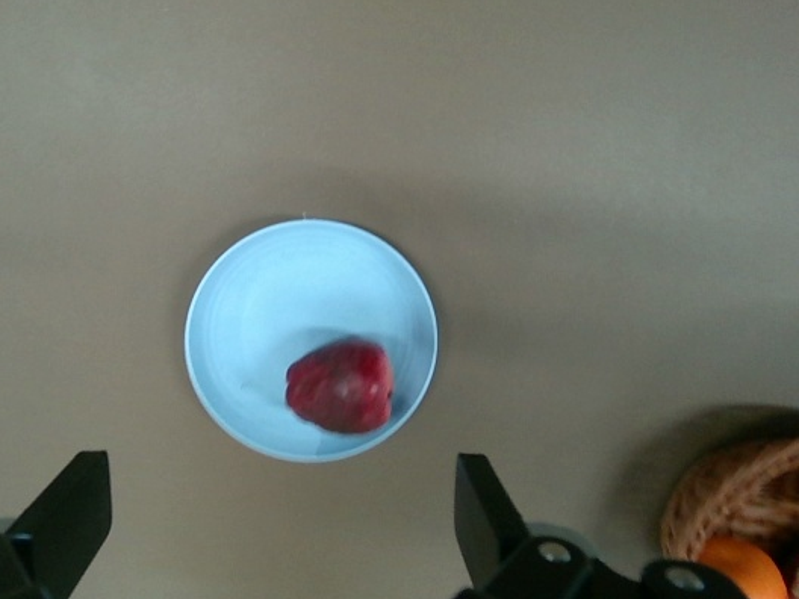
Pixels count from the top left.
When the speckled dark-red apple at pixel 339,383 and the round blue plate at pixel 254,307 are compared by distance to the fingertips, the closer is the speckled dark-red apple.
